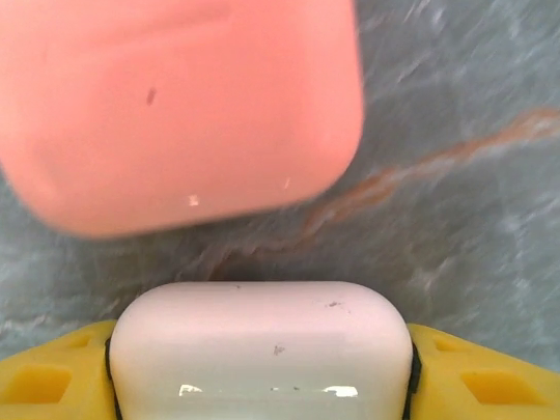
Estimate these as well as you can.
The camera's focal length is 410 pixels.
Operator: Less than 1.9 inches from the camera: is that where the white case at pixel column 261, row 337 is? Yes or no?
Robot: no
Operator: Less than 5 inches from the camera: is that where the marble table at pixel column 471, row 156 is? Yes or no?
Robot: yes
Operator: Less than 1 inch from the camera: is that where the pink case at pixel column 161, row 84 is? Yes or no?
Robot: no
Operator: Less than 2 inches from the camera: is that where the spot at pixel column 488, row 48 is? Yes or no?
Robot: no
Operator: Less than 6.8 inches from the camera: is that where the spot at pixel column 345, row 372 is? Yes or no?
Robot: yes
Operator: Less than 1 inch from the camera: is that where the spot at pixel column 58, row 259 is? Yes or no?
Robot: no
